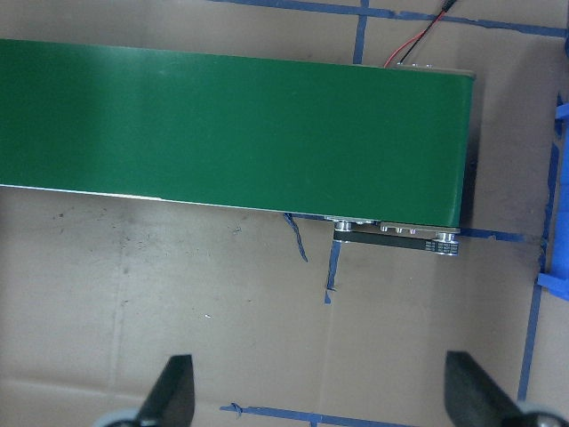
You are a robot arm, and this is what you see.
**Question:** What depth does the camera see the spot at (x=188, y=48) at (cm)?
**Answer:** 48.4 cm

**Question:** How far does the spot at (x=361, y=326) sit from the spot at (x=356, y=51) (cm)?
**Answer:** 32.0 cm

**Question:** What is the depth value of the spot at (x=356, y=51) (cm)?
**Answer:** 47.8 cm

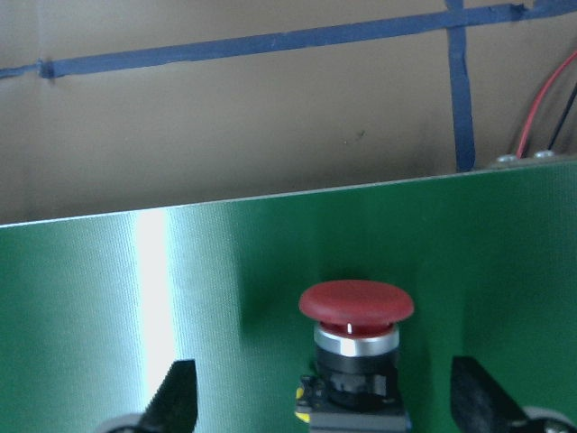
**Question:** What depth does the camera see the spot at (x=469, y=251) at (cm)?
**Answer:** 16.1 cm

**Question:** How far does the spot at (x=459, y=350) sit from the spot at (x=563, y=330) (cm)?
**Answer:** 4.0 cm

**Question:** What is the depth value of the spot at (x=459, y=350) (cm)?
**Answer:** 16.3 cm

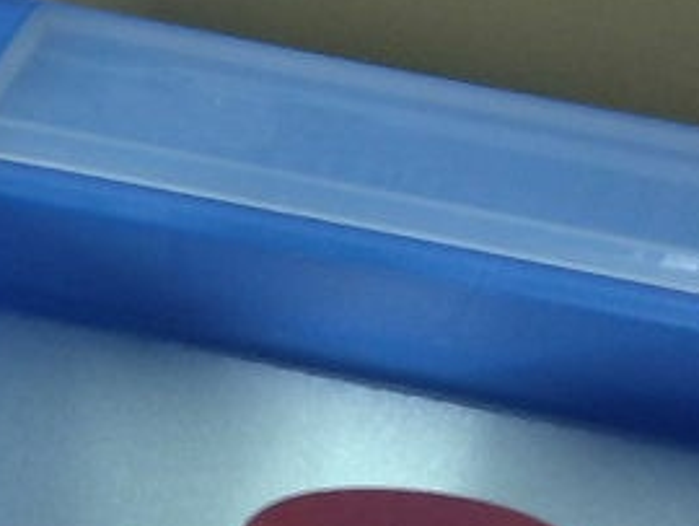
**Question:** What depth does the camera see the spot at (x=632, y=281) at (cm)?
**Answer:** 17.2 cm

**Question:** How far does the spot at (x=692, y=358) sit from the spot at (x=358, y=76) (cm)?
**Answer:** 6.6 cm

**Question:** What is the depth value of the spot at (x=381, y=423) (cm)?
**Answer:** 20.7 cm

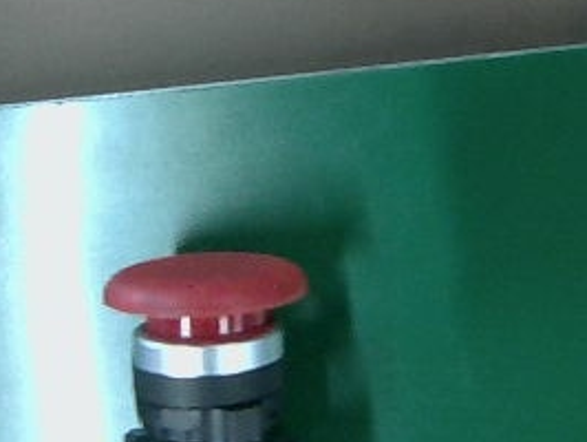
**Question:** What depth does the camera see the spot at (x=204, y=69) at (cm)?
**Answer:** 29.6 cm

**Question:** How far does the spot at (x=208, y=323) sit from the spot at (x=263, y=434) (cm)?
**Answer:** 2.6 cm

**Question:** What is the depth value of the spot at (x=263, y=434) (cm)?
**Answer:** 21.7 cm

